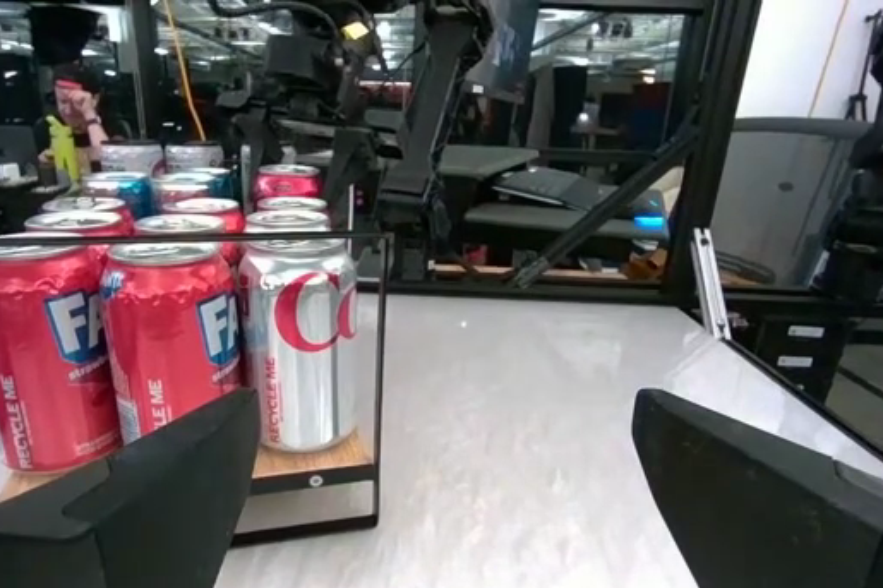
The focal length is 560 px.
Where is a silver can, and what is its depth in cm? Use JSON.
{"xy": [297, 275], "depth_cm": 28.2}
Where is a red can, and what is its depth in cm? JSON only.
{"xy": [287, 180], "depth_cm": 42.7}
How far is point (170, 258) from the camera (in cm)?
26.2
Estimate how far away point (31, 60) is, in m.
2.898
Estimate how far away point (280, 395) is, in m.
0.304
